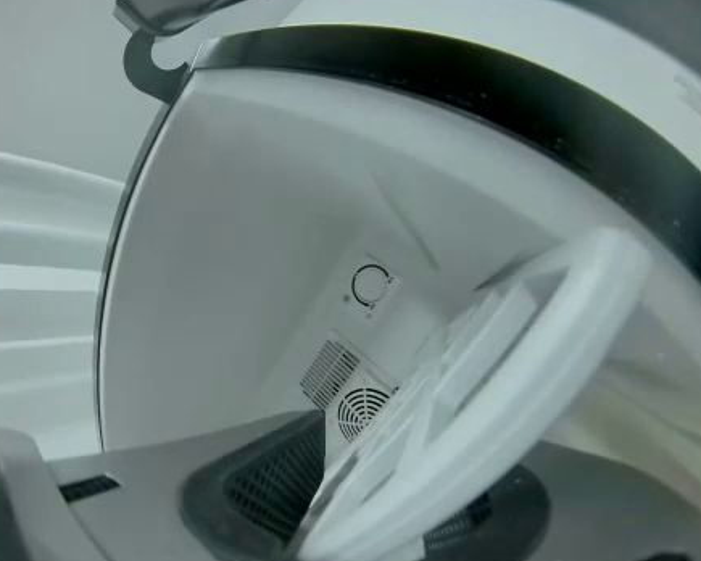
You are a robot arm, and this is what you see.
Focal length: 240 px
In terms of distance to the camera, which is greater: pixel (155,353) or pixel (392,316)?
pixel (392,316)
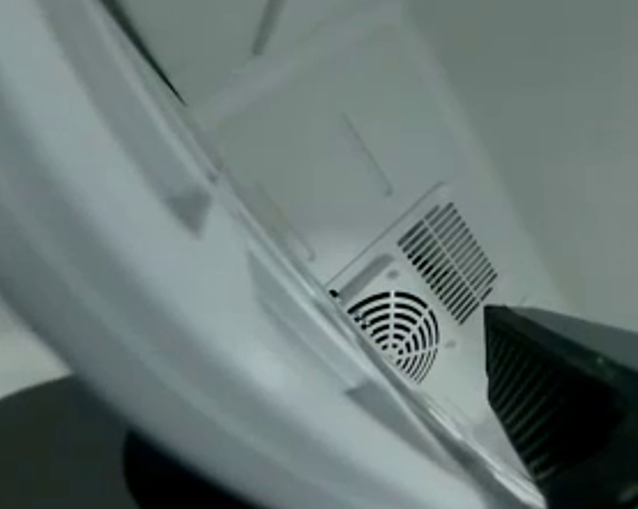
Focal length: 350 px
In terms of distance to the camera, which is greater: pixel (471,279) or pixel (323,245)?
pixel (471,279)
